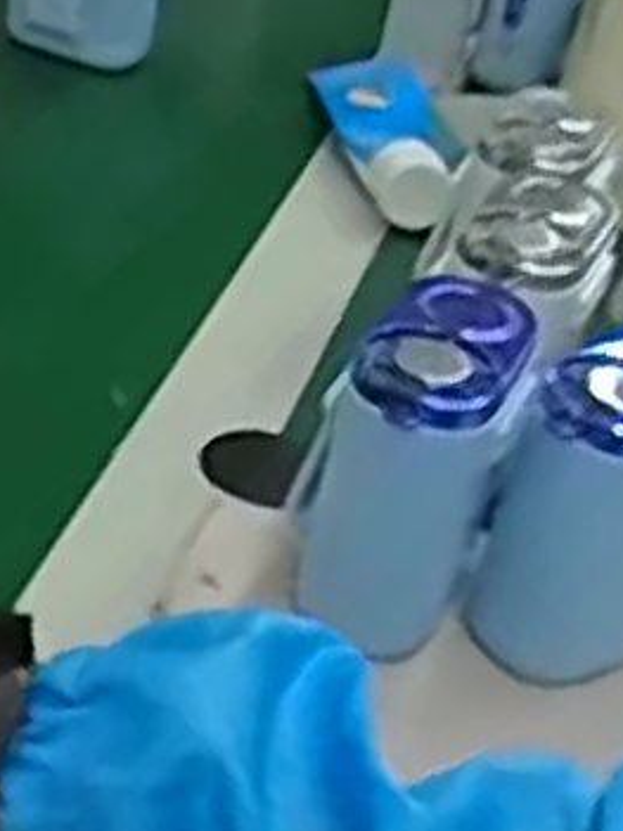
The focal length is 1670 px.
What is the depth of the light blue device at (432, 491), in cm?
42.5
